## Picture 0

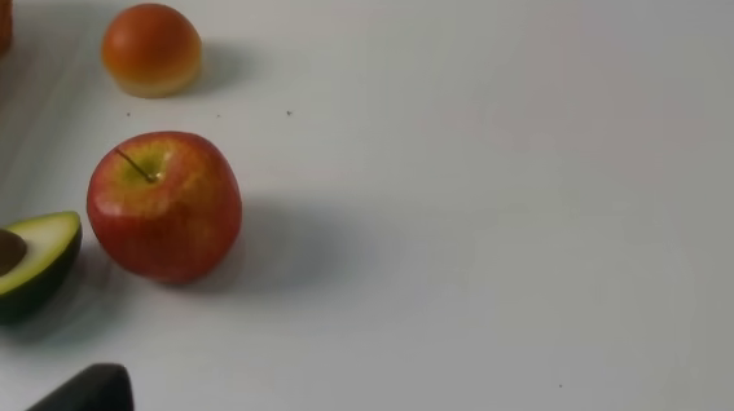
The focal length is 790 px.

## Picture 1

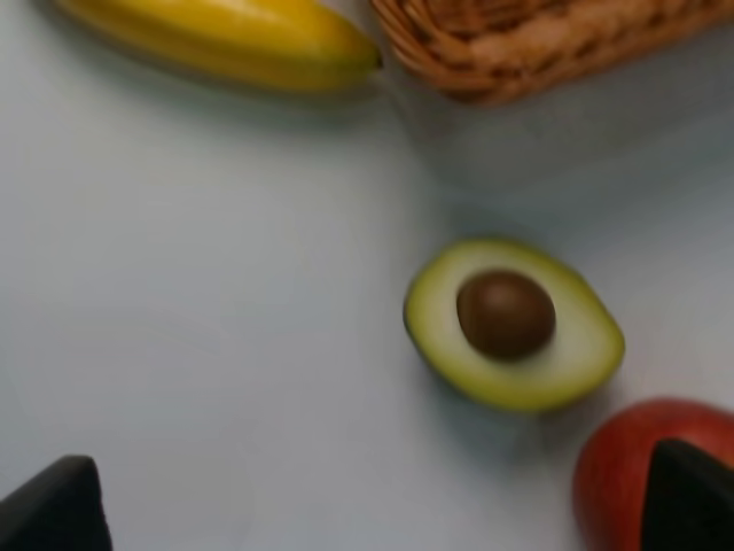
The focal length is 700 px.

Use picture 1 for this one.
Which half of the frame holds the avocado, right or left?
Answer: right
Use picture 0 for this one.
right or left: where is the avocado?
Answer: left
